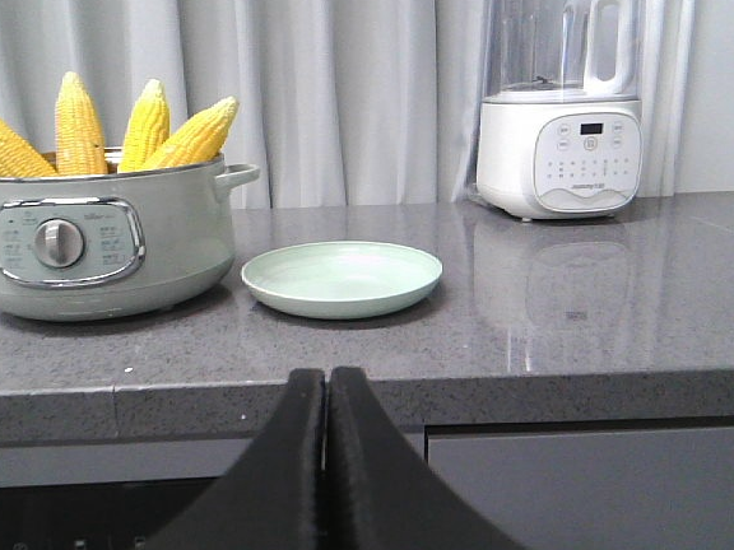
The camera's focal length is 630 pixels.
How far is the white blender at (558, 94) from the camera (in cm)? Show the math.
Real size ≈ 22.0 cm
Edge pixels: (485, 94), (638, 95)
Size in pixels = √((638 − 485)² + (95 − 94)²) = 153 px
Depth = focal length × real size / size in pixels = 630 × 22.0 / 153 = 90.6 cm
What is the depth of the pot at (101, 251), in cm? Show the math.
Real size ≈ 12.4 cm
Edge pixels: (98, 174), (104, 317)
Size in pixels = √((104 − 98)² + (317 − 174)²) = 143 px
Depth = focal length × real size / size in pixels = 630 × 12.4 / 143 = 54.6 cm
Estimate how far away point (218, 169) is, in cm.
60.4
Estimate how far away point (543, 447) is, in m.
0.485
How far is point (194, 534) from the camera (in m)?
0.067
